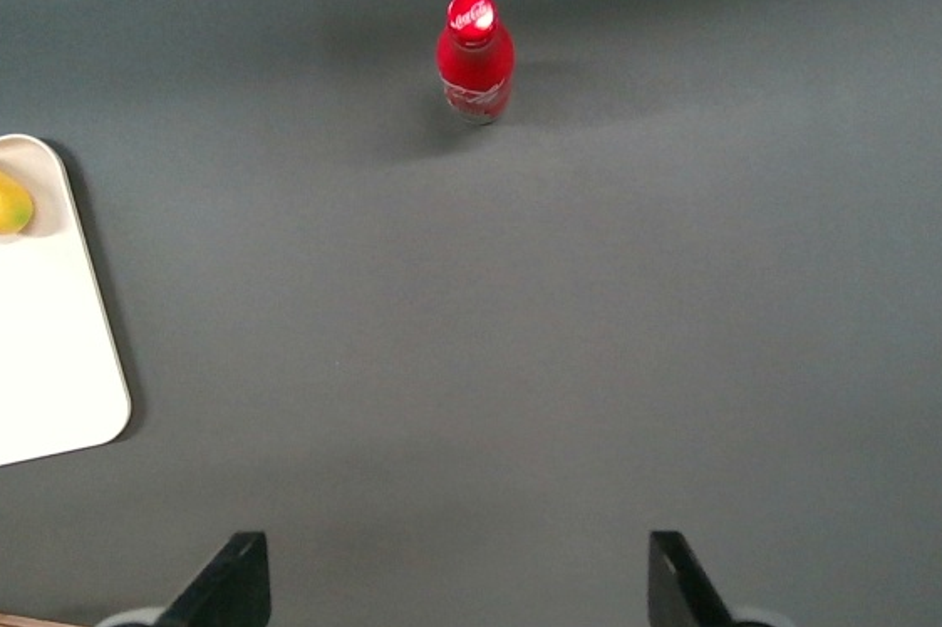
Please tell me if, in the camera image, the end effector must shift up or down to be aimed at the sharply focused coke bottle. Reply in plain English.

Looks like up.

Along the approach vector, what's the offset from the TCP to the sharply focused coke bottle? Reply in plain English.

9.5 inches or so.

